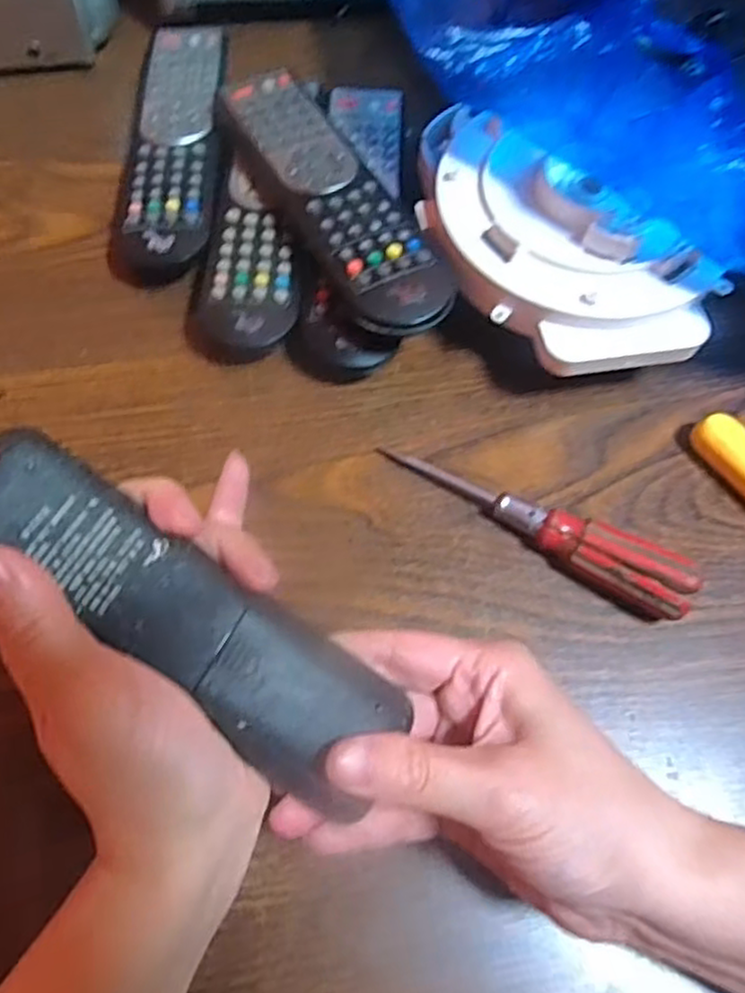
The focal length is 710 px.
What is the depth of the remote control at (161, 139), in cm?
41.3
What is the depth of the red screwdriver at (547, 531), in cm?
30.8
